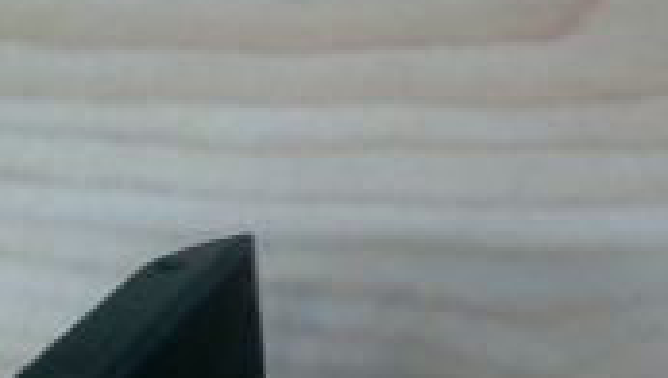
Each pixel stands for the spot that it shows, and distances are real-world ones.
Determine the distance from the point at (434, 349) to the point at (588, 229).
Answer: 0.029 m
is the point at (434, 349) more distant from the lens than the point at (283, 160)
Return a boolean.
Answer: false
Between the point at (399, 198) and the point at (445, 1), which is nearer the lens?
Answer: the point at (399, 198)
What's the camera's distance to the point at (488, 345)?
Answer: 0.113 m
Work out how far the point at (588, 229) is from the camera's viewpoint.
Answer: 0.120 m
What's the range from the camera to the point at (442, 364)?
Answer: 0.112 m
